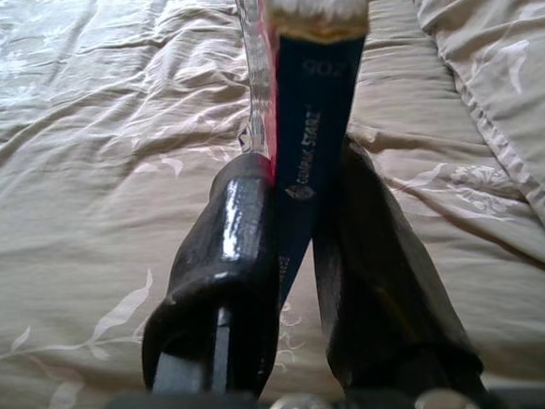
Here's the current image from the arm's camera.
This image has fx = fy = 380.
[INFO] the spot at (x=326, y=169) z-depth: 2.6 in
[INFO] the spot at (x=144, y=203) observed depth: 15.2 in
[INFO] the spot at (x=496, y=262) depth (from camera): 11.5 in
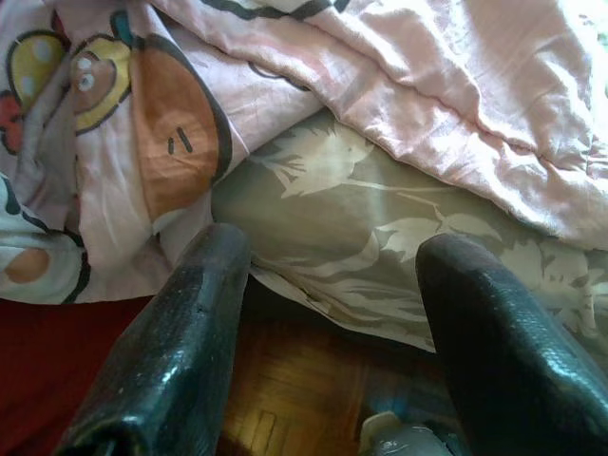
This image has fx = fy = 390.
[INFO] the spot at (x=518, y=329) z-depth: 2.4 in
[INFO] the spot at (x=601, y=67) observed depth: 10.9 in
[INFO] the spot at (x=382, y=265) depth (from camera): 12.2 in
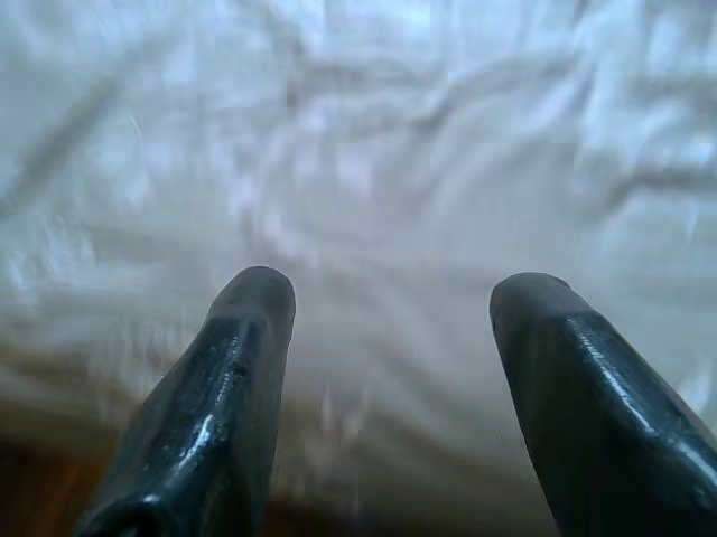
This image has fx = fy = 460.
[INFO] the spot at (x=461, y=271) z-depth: 13.1 in
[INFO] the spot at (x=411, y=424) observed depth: 11.7 in
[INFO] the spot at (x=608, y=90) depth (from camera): 16.4 in
